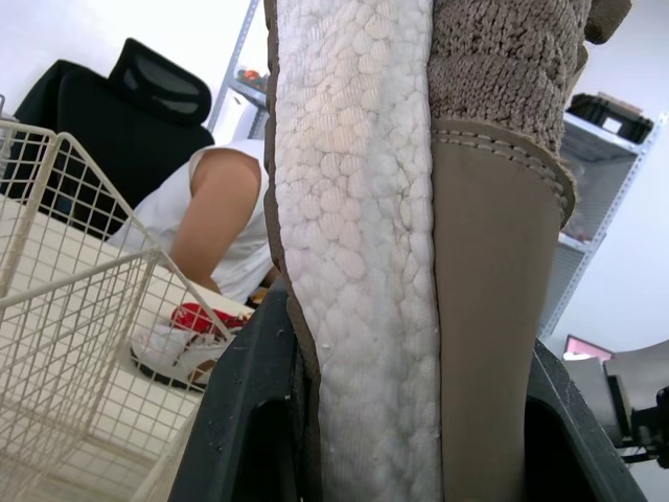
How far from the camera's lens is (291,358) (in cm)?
6.2

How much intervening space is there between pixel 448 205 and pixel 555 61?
30 millimetres

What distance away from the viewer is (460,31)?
2.54 inches

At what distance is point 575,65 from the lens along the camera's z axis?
0.230 ft

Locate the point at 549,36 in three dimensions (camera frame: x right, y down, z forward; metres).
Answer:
(0.033, -0.033, 0.064)

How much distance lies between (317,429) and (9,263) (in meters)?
0.29

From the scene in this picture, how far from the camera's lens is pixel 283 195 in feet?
0.21

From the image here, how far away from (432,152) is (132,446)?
0.37m

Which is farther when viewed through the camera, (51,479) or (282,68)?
(51,479)

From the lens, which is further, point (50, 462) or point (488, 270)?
point (50, 462)

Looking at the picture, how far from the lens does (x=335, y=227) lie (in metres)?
0.06

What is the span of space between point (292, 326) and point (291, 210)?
0.062 feet

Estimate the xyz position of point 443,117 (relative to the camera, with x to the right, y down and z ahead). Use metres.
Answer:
(0.016, -0.020, 0.063)

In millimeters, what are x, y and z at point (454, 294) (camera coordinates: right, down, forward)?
(16, 6, 58)

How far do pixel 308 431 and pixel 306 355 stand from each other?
0.01 meters

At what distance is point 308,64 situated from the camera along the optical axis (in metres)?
0.07

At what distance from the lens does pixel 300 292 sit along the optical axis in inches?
2.43

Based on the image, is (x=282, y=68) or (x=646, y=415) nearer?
(x=282, y=68)

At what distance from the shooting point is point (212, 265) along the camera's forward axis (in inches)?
33.61

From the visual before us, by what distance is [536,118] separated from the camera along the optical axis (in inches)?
2.42
